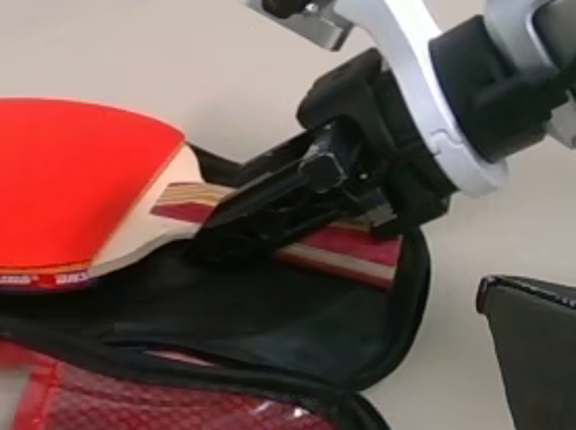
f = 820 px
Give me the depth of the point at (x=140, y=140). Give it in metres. 0.394 metres.
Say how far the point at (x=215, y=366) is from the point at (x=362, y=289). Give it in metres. 0.073 metres.
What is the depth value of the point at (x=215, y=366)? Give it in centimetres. 27.9 centimetres.
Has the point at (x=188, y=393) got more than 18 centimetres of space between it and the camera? Yes.
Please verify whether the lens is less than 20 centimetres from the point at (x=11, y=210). No.
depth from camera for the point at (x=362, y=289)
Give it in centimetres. 32.4 centimetres.
